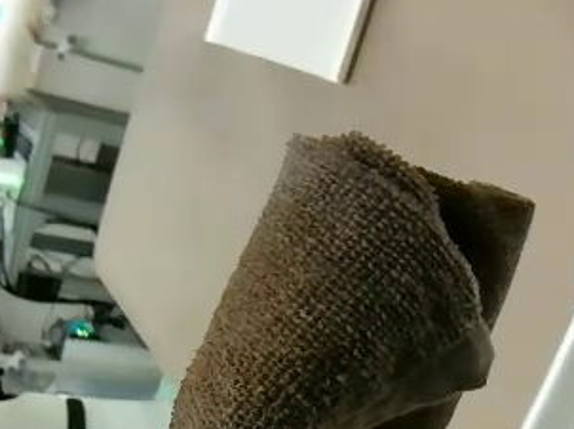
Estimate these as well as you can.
The estimated distance from the cloth @ (343, 344) to the table @ (476, 40) is 355 mm.
The depth of the table @ (476, 40) is 424 mm.
The point at (8, 40) lies at roughly 531 mm from the camera.
